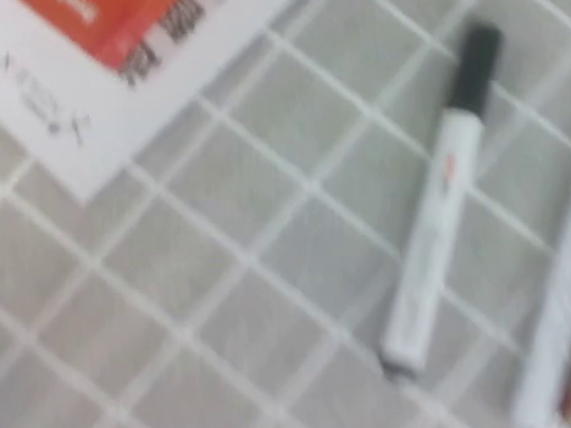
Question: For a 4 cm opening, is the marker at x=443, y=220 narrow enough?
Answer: Yes.

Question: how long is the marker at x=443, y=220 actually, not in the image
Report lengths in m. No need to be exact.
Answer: 0.14 m.

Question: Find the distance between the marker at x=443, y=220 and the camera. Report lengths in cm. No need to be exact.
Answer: 29 cm.

